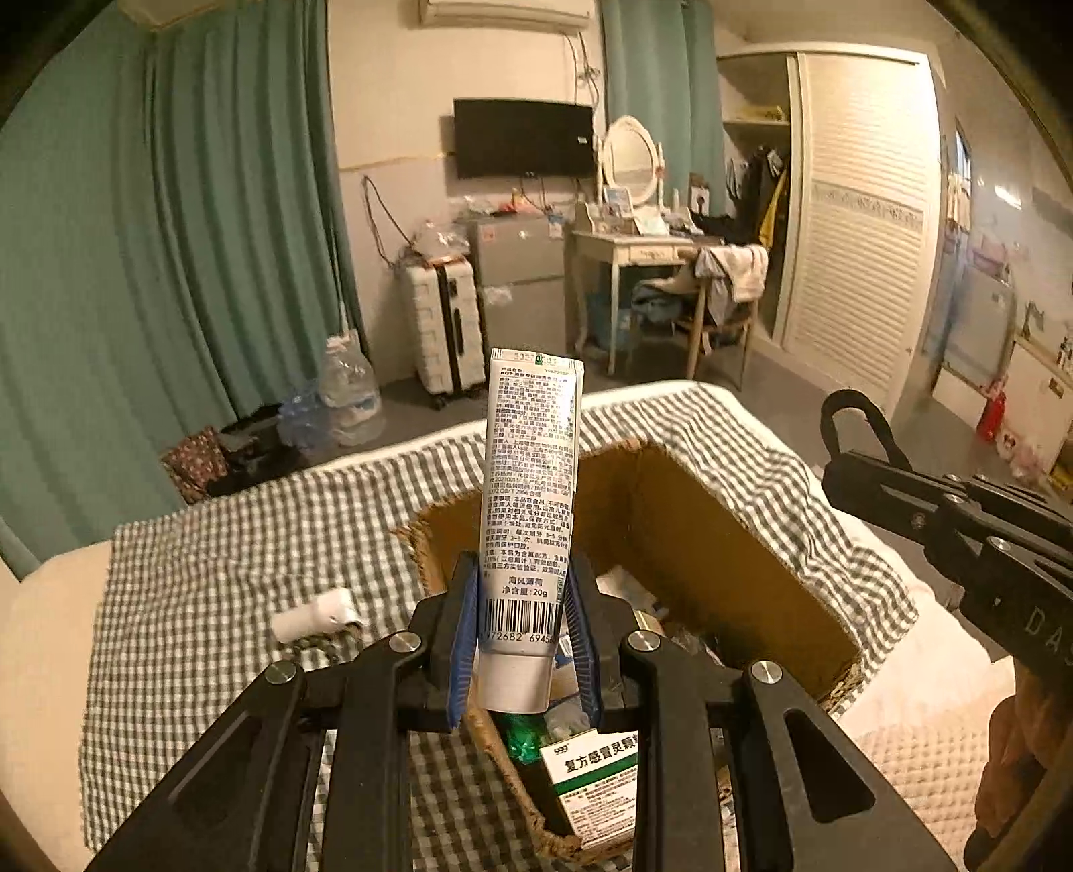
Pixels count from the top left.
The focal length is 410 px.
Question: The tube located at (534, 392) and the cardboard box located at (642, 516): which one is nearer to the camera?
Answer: The tube.

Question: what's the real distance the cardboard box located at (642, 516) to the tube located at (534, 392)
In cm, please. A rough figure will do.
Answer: 30 cm.

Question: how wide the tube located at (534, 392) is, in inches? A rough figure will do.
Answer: 1 in.

